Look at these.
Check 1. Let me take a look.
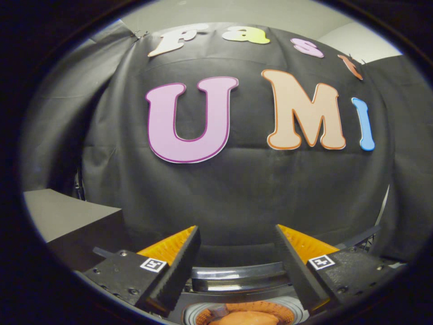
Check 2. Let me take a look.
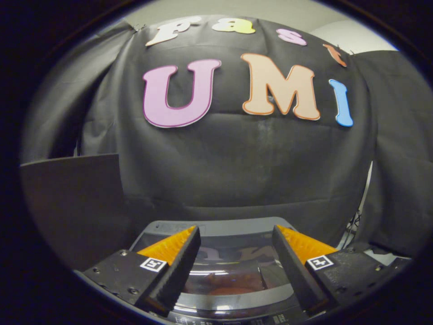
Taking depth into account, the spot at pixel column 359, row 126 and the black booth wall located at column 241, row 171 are 26.7 inches apart.
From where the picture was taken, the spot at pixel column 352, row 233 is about 23.7 inches away.
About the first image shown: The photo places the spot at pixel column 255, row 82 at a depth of 15.6 inches.
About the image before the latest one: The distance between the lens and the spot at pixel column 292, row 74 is 15.3 inches.
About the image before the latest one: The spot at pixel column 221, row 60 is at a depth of 16.1 inches.
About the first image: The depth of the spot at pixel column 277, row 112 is 15.1 inches.
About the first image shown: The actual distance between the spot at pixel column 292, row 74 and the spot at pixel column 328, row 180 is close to 17.7 inches.
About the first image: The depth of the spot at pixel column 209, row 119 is 16.0 inches.
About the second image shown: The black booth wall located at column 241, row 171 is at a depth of 19.0 inches.
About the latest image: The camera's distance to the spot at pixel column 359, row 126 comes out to 18.2 inches.
